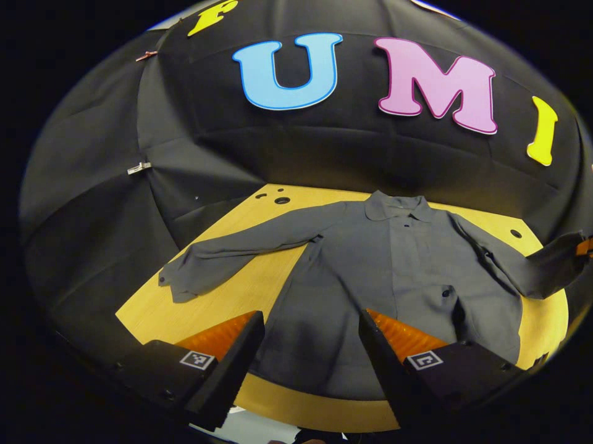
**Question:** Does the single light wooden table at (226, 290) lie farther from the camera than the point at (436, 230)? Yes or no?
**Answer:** no

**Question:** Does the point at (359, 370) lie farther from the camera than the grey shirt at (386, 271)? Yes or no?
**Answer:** no

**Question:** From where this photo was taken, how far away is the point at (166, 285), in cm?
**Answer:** 34.9 cm

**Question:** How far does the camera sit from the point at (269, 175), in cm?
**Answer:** 74.9 cm

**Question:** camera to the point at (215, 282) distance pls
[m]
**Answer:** 0.359 m

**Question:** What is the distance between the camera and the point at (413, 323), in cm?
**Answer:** 21.6 cm

